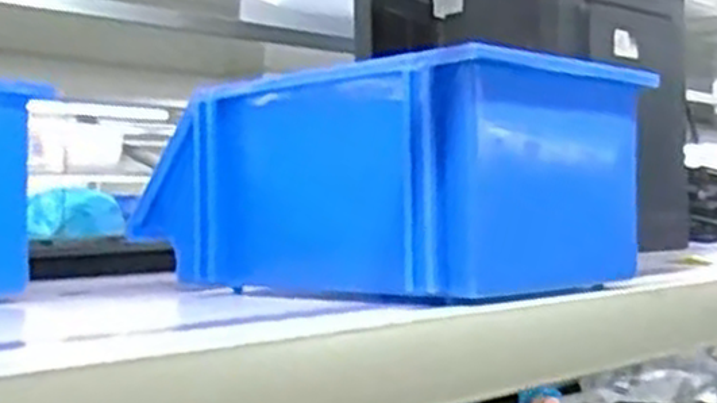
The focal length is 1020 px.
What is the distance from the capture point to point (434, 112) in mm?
569

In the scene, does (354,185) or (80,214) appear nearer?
(354,185)

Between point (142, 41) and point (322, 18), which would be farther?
point (142, 41)

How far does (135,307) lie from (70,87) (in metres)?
0.91

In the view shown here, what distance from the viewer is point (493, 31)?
1.18m

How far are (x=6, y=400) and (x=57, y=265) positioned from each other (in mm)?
496

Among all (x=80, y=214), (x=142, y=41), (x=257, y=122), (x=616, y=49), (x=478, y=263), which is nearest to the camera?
(x=478, y=263)

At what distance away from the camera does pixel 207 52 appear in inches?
67.25

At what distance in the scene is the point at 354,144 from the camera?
76.0cm

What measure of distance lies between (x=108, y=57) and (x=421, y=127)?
111.4cm

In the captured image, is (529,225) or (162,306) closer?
(529,225)

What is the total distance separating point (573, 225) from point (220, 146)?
249 millimetres

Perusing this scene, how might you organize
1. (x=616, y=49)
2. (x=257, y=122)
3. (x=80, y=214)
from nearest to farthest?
(x=257, y=122) < (x=616, y=49) < (x=80, y=214)

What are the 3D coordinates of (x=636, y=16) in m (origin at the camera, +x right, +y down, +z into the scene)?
(0.339, -0.225, 1.220)

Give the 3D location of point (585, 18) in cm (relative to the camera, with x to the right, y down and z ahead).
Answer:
(26.1, -21.1, 115.6)

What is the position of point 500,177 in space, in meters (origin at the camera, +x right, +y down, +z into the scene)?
(0.082, -0.014, 0.583)

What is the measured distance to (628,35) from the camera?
121.6 cm

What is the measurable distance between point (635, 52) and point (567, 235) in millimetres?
661

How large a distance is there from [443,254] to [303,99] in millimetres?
206

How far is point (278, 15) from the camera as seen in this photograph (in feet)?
4.67

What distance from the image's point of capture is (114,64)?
1602mm

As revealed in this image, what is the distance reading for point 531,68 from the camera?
1.988 ft

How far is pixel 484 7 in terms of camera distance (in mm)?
1177
